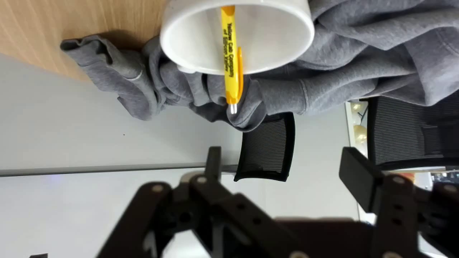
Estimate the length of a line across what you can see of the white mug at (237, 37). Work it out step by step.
True span ~ 8.7 cm
Endpoints: (160, 37), (313, 37)
Span in the image = 313 - 160 = 153 px
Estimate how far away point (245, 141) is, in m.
1.40
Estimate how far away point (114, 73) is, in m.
0.37
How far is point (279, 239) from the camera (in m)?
0.07
